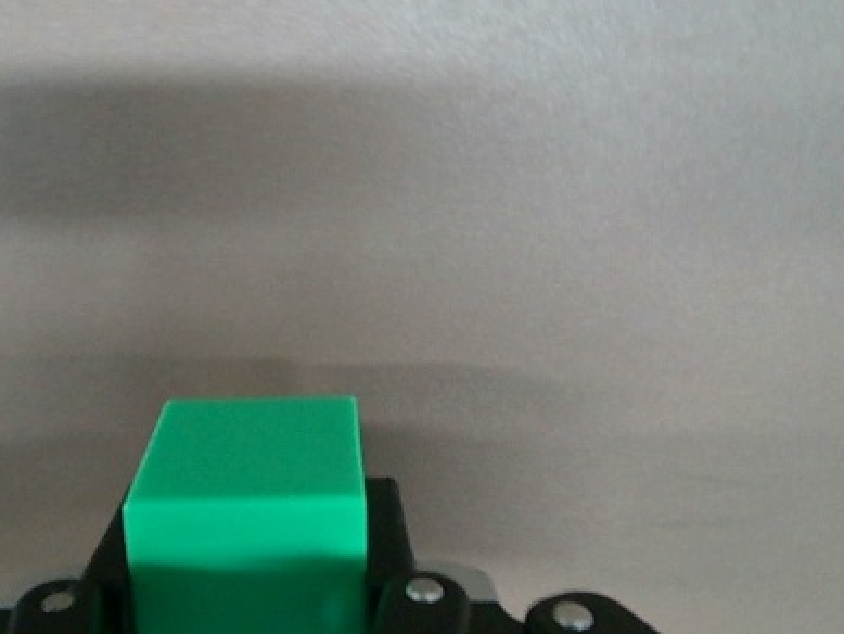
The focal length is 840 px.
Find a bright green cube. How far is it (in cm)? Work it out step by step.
Position in the image: (248, 496)
Edge pixels: (129, 550), (365, 550)
Apparent size = 365 - 129 = 236 px
Real size ≈ 3.4 cm
Distance = focal length × real size / apparent size = 840 × 3.4 / 236 = 12.1 cm
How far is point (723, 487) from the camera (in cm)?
18.5
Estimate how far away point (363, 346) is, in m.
0.180
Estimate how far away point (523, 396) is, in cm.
18.2
